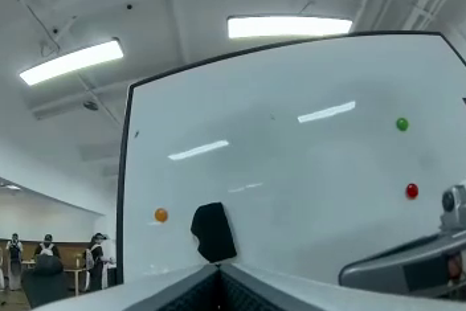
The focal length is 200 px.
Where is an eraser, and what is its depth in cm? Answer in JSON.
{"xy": [211, 232], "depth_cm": 35.7}
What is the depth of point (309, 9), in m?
1.992
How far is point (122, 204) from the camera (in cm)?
46.7
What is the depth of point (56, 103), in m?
2.622
